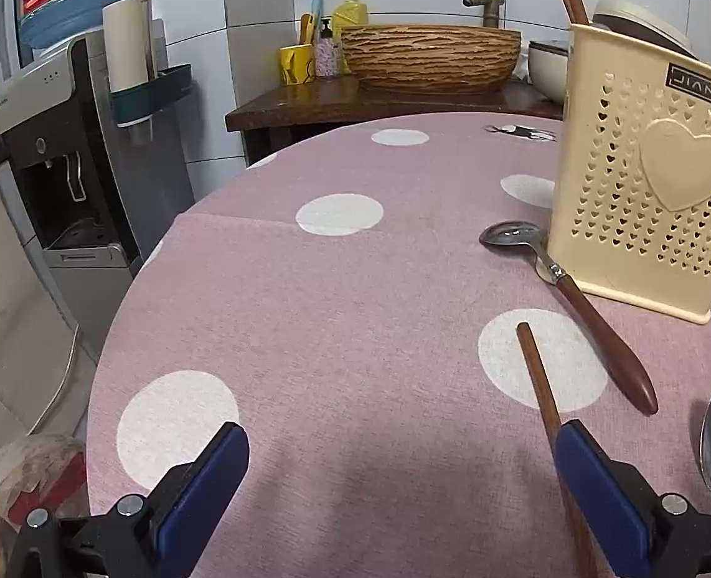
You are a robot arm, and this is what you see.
What's the distance to the wooden-handled spoon at [594, 317] from the camera position (centimetres)?
Answer:
17.6 centimetres.
in the picture how much farther away the surface at [156, 194] is than the cream utensil holder at [668, 186]
Answer in centimetres.
Answer:
59.6 centimetres.
Estimate the distance between the camera and the surface at [256, 410]. Answer in centimetres.
Answer:
17.0 centimetres.
